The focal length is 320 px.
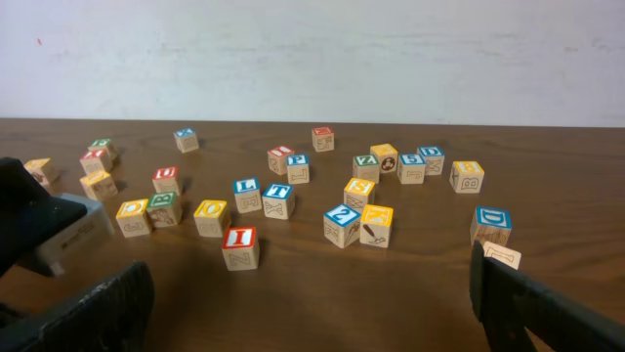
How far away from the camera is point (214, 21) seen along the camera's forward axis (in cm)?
55.6

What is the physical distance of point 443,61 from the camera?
529mm

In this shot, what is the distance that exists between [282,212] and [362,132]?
0.265 meters

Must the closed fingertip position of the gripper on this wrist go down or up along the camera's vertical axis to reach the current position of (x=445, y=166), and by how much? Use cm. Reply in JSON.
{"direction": "up", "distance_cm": 4.7}

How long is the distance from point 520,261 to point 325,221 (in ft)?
0.639

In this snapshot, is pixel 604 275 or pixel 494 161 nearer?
pixel 604 275

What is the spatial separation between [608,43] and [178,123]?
29.88 inches

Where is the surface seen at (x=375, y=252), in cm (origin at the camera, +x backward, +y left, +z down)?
(-32.7, -6.8, 8.0)

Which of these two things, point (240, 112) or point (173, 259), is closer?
point (173, 259)

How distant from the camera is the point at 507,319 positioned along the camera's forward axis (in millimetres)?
82

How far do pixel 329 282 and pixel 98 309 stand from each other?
0.811ft

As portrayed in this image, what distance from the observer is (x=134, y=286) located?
0.085m

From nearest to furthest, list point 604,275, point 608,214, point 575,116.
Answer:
point 604,275 < point 608,214 < point 575,116

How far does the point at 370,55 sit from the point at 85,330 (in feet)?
1.819

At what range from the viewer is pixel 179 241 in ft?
1.166

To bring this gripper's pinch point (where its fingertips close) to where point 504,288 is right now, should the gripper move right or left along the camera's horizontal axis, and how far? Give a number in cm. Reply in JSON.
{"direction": "right", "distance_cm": 5.0}

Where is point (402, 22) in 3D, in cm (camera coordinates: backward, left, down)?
(-51.0, -15.1, -24.5)

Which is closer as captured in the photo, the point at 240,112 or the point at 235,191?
the point at 235,191

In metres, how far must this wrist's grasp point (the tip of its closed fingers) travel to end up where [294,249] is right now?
0.245

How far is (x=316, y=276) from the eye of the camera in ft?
0.998

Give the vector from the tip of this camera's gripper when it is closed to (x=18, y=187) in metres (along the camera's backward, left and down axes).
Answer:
(-0.083, 0.165, -0.028)

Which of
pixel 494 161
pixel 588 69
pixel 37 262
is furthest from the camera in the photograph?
pixel 588 69

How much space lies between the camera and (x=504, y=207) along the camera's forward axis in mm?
377

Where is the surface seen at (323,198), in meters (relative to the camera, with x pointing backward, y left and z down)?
(-0.411, -0.018, 0.030)

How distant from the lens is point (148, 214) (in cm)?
36.3

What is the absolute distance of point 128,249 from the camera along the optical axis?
34.7cm

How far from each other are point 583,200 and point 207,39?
62.0cm
